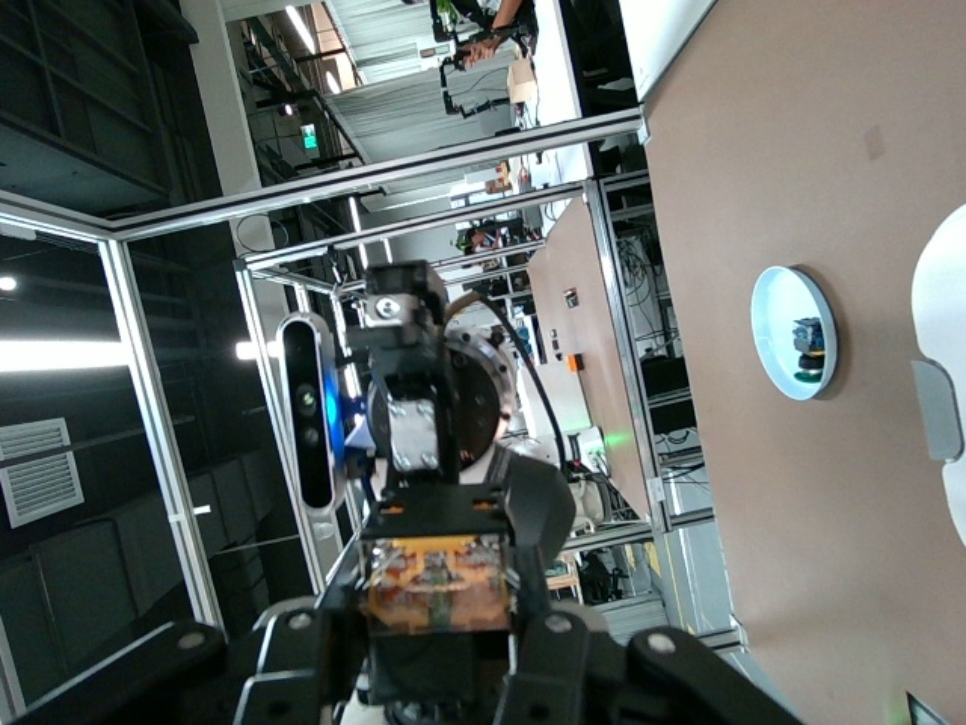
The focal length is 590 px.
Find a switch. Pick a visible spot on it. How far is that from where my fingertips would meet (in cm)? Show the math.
Where the fingertips would meet: at (448, 577), depth: about 16.4 cm
Switch: at (439, 586), depth: about 12.5 cm
Ahead = object depth - fingertip depth = 12.5 - 16.4 = -3.9 cm
Right of the fingertips: about 0.1 cm
Down from the fingertips: about -1.2 cm
Total distance = sqrt(ahead^2 + right^2 + down^2) = sqrt((-3.9)^2 + 0.1^2 + (-1.2)^2) = 4.1 cm
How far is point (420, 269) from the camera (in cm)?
22.6
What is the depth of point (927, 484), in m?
0.606
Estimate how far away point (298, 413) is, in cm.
28.1
